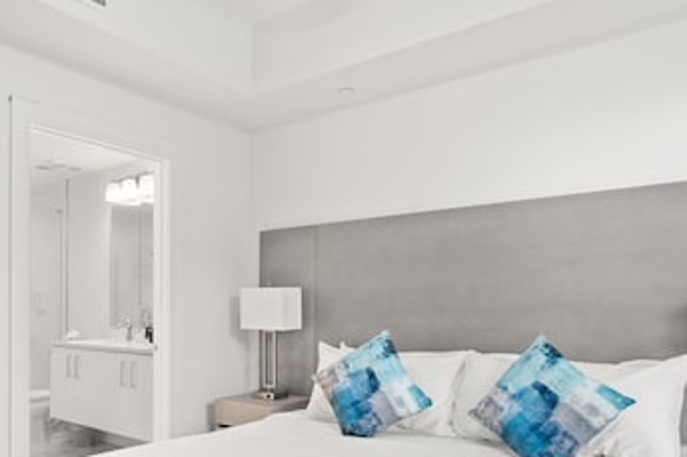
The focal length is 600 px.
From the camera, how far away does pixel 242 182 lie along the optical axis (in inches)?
172

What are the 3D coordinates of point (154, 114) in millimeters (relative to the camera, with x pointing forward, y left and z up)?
(3715, 1168, 685)

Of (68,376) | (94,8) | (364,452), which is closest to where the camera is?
(364,452)

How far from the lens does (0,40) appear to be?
2.91 meters

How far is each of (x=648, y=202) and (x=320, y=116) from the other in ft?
6.69

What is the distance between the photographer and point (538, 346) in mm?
2608

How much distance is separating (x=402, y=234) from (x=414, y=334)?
0.59 m

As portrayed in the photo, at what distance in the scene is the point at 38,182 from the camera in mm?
6208

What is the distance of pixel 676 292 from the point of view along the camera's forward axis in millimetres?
2773

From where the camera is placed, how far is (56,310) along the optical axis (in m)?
6.06

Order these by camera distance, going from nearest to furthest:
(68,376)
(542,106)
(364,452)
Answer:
(364,452) → (542,106) → (68,376)

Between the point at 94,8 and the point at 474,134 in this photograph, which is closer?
the point at 94,8

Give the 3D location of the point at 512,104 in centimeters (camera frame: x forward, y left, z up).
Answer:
(338, -87, 63)

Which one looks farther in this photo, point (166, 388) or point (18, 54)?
point (166, 388)

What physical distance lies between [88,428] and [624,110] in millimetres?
4616

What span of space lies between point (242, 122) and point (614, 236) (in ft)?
8.03

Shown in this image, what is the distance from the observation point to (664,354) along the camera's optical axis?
277 cm

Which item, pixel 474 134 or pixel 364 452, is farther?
pixel 474 134

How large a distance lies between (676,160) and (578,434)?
4.56 ft

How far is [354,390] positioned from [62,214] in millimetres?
4683

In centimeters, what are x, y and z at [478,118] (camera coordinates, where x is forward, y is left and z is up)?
(347, -72, 58)

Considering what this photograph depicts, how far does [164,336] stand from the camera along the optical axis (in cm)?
364

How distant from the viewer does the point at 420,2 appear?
3.09m
